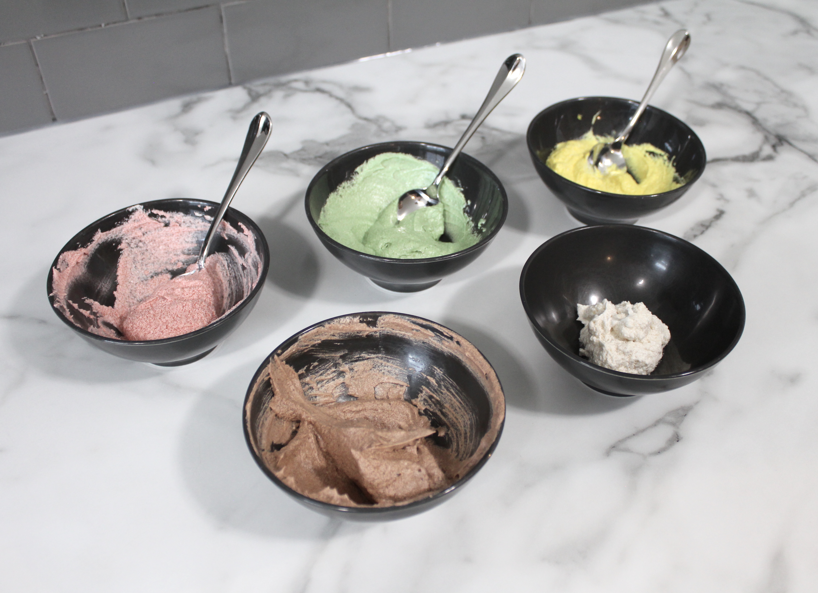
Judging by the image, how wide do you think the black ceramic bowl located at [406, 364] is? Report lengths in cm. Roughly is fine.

About 16 centimeters.

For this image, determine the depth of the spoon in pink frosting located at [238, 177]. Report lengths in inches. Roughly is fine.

Approximately 24 inches.

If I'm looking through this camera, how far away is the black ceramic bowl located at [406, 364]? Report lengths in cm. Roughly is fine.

Maybe 58 centimeters.

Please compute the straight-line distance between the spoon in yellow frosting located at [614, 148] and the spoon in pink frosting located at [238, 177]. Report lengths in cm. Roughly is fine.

31 centimeters

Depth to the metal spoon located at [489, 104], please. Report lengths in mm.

It's roughly 666 millimeters from the lens.

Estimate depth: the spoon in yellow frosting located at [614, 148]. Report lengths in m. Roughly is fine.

Maybe 0.74 meters.

